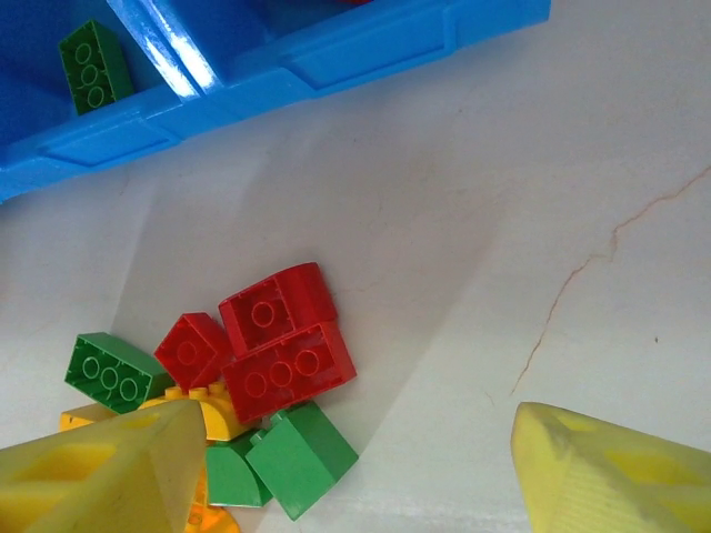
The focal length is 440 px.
Prompt: If I flick the green lego brick at (117,374) sideways toward whichever left-or-right border of the image is farthest, does it go right or left?
Response: right

Prompt: If a caption for this image read 'the green lego brick at (117,374) is on the right, the red lego at (307,363) is on the left', would the caption contain an error?
Response: yes

